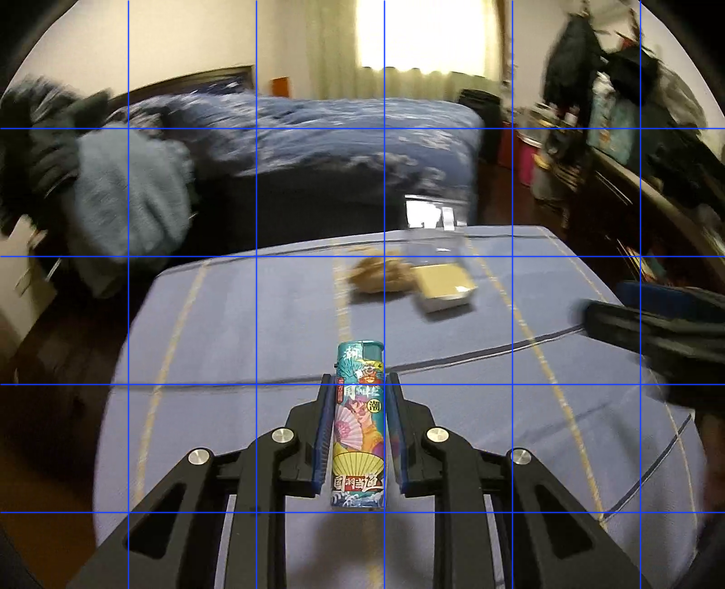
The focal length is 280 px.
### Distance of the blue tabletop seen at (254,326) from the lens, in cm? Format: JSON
{"value_cm": 22.5}

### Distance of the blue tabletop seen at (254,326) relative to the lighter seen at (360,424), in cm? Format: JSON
{"value_cm": 15.5}

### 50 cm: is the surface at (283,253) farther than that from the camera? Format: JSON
{"value": false}

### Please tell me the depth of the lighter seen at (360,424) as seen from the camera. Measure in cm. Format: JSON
{"value_cm": 10.2}

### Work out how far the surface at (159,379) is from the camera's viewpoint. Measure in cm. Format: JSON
{"value_cm": 18.4}

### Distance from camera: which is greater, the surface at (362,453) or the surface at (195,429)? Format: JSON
{"value": "surface at (195,429)"}

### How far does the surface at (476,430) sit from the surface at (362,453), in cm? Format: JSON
{"value_cm": 10.1}

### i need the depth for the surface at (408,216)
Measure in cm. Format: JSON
{"value_cm": 24.8}

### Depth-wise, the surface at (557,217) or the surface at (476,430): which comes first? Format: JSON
{"value": "surface at (476,430)"}

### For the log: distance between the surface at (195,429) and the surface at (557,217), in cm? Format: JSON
{"value_cm": 217.4}

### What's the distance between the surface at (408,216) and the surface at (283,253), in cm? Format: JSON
{"value_cm": 14.4}

